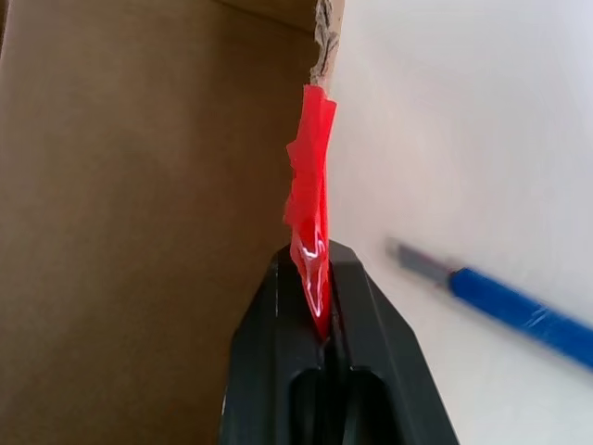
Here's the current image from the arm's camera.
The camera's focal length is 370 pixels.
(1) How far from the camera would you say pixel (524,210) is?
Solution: That's 14.9 centimeters.
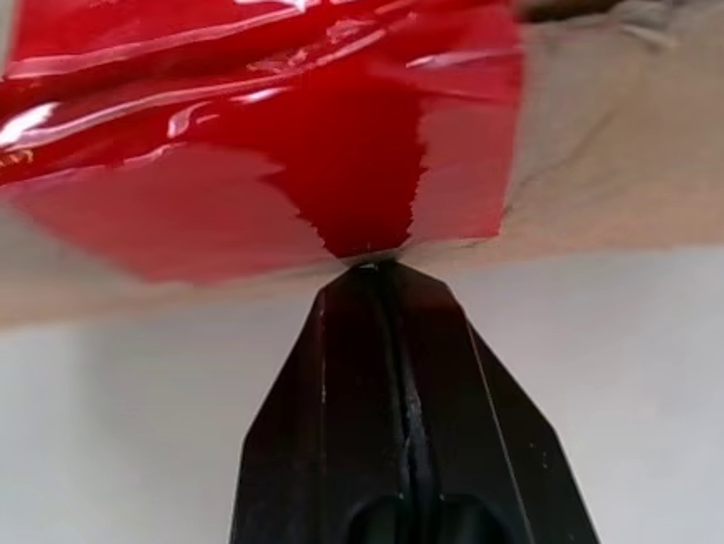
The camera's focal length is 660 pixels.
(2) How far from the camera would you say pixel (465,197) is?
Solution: That's 7.3 centimeters.
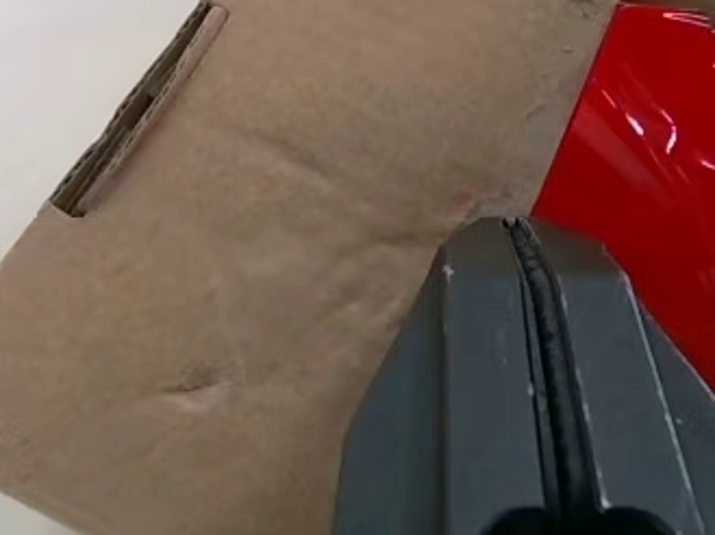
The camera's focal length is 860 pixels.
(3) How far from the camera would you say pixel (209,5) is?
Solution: That's 11.7 centimeters.
